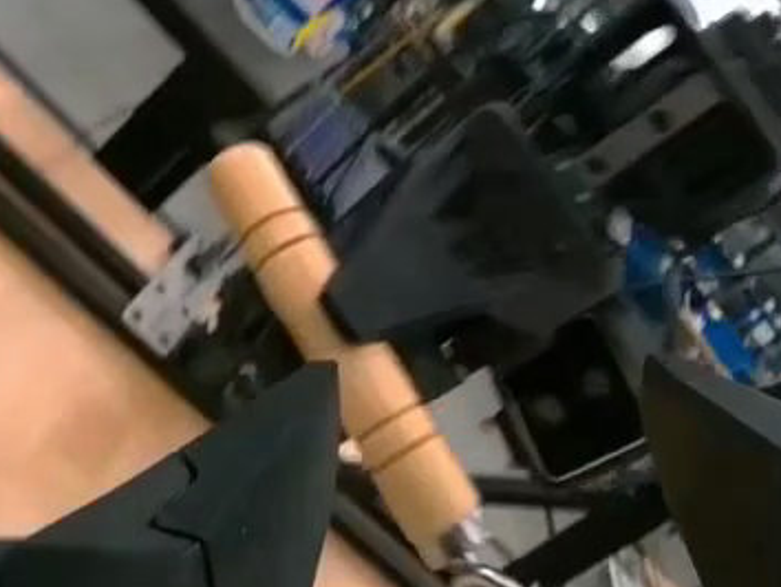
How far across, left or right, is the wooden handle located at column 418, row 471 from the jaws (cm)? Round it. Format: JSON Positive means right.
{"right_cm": -1}

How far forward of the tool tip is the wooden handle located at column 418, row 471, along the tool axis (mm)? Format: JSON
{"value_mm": 24}

